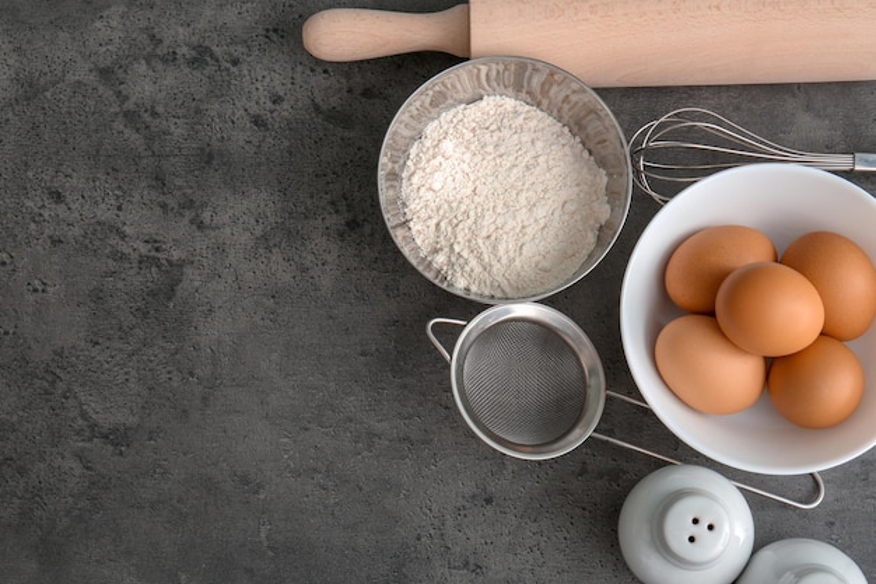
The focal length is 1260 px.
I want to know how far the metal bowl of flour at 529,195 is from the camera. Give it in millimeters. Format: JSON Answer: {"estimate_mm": 674}
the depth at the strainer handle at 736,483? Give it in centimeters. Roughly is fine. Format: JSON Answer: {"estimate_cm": 69}
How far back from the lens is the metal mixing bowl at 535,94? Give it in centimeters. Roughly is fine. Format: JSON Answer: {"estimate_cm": 70}
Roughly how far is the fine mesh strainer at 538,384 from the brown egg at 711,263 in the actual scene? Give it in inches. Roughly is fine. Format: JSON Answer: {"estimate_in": 5}
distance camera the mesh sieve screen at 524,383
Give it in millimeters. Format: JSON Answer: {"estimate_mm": 703}
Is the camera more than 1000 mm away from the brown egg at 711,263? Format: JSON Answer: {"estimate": false}
